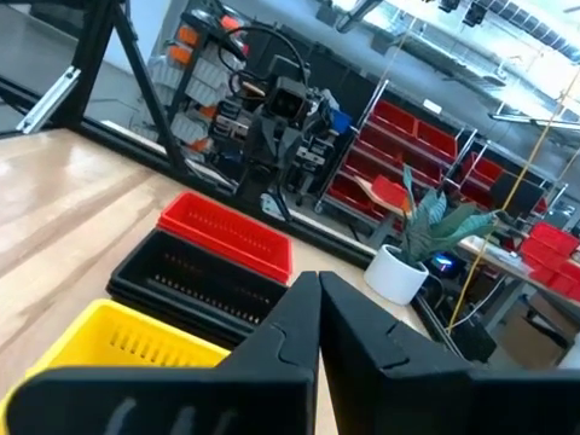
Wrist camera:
Operator: How far would I have to move to get from the surface at (128, 218) to the surface at (486, 67) in a straight line? (Unit: m)
Robot: about 4.48 m
Operator: How far would I have to move to get from the surface at (556, 172) to the surface at (563, 116) in a straight line? (Unit: m)
Robot: about 0.58 m
Operator: How far would I have to move to get from the surface at (493, 42) to the surface at (398, 92) in a straight line? (Unit: m)
Robot: about 1.00 m
Operator: From this vantage point, how far off is the surface at (486, 67)? (Unit: m)
Robot: about 4.07 m
Operator: If I'm looking through this camera, how far away is the surface at (128, 218)? (Unit: m)
Robot: about 0.51 m
Operator: Does the surface at (398, 92) sit beyond the 3.1 m mark from the camera?
Robot: yes
